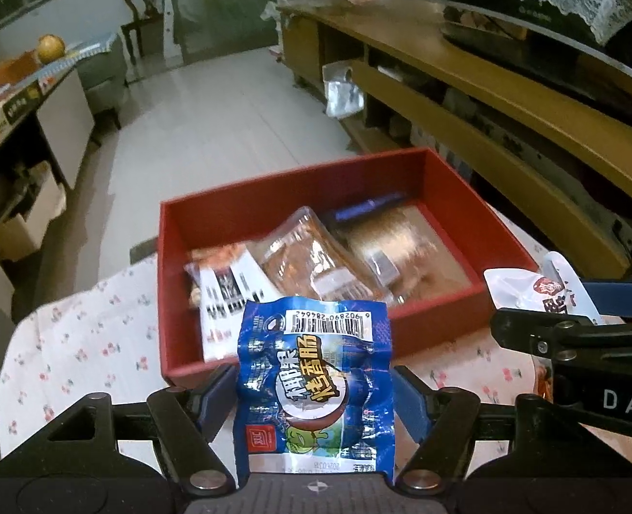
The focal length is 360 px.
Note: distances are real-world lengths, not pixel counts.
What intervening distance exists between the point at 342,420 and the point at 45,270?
2.529 ft

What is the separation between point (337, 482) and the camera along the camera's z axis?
0.057 meters

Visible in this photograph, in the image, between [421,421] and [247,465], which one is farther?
[247,465]

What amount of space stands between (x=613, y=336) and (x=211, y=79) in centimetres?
206.5

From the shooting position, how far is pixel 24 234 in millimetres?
583

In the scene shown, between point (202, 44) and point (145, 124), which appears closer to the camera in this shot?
point (145, 124)

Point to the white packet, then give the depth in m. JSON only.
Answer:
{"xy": [543, 285], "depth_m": 0.157}

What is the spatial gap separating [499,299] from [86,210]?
1.139 metres

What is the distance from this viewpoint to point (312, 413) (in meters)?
0.133

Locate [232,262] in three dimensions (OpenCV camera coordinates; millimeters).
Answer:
(-69, 4, 297)

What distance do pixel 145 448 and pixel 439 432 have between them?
0.242m

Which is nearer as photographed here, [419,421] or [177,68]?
[419,421]

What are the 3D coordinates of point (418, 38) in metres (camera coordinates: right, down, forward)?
(0.206, -0.451, 0.623)

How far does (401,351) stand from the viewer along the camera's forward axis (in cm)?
26.6

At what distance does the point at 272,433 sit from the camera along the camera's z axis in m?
0.132

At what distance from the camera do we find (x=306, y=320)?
156mm

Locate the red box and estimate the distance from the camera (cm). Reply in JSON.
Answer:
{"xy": [444, 324], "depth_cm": 25.5}

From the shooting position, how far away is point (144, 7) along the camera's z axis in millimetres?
2510

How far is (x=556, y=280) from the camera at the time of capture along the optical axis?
0.517 ft

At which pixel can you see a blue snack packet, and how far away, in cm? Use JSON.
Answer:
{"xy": [316, 389], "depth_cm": 13.7}
